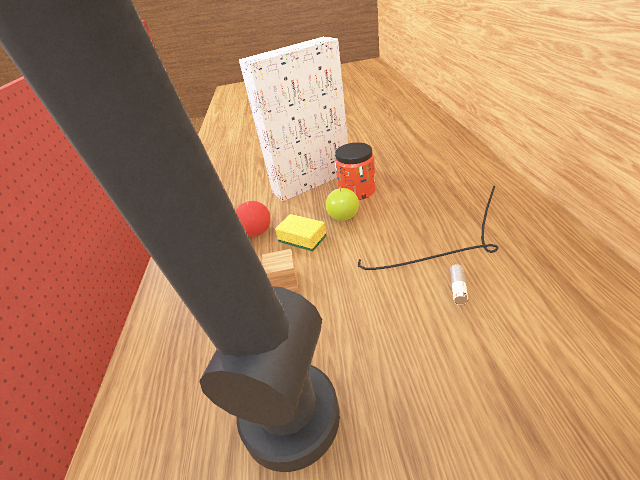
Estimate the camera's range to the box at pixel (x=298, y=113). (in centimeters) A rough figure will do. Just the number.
79
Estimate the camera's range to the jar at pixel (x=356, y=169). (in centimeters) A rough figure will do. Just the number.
78
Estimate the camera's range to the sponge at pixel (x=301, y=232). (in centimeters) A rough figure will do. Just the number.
71
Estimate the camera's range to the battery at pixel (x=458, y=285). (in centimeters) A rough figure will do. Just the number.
57
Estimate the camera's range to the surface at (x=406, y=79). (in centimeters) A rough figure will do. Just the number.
150
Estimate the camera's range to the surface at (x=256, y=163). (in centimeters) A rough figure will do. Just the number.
107
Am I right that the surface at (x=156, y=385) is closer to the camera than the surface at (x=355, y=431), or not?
no
